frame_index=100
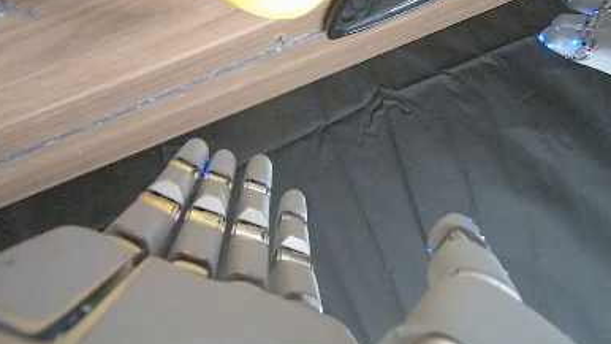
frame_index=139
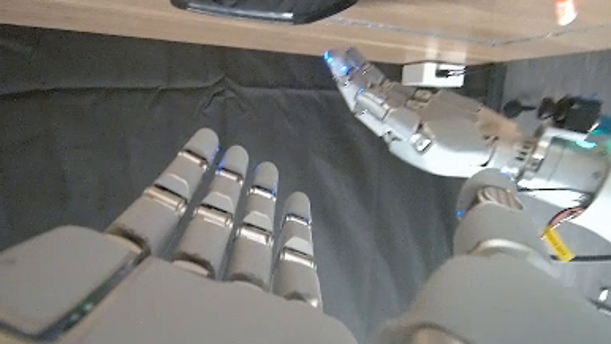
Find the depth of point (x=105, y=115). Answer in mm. 604 millimetres
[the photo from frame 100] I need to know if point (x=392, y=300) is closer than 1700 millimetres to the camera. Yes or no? yes
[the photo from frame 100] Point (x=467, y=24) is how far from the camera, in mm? 697 millimetres
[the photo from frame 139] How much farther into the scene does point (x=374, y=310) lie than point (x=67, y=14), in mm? 509 millimetres
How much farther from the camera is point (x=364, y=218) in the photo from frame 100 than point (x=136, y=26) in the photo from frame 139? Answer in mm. 134 millimetres
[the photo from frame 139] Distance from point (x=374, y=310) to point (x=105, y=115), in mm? 803 millimetres
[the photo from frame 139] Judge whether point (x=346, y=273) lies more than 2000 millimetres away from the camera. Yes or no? no
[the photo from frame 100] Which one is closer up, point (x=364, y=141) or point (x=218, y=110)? point (x=218, y=110)
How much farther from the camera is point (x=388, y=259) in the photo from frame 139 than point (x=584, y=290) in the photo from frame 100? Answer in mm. 256 millimetres
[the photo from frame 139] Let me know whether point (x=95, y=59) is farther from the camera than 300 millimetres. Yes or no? yes
